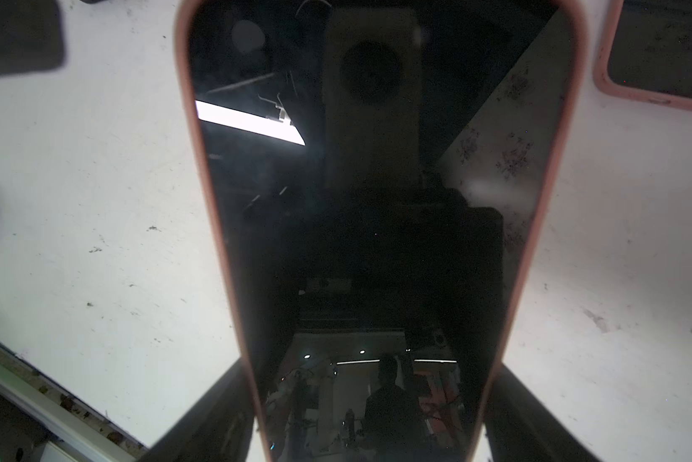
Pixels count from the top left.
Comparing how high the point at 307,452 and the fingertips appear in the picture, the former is lower.
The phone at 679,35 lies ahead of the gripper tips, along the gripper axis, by 13.0 centimetres.
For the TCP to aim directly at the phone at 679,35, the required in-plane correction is 18.6 centimetres right and 9.9 centimetres up.
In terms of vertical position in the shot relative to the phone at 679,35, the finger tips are further down.
